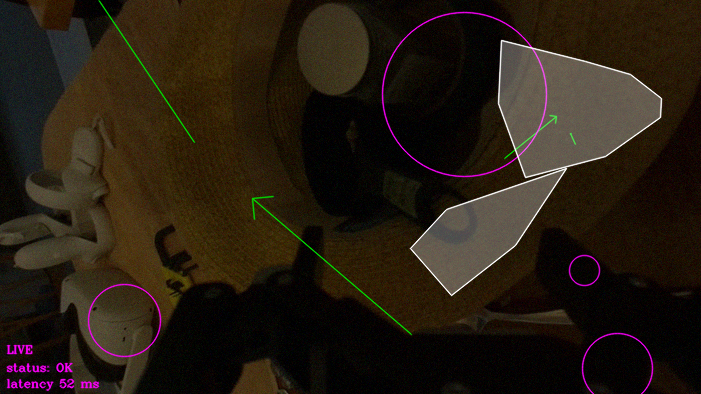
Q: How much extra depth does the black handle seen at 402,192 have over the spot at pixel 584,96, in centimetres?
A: 3.2 cm
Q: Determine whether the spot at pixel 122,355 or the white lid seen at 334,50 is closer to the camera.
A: The white lid seen at 334,50
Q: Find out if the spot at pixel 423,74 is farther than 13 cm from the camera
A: Yes
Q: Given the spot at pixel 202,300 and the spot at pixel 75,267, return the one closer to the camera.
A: The spot at pixel 202,300
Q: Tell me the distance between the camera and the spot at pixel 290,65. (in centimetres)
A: 27.8 cm
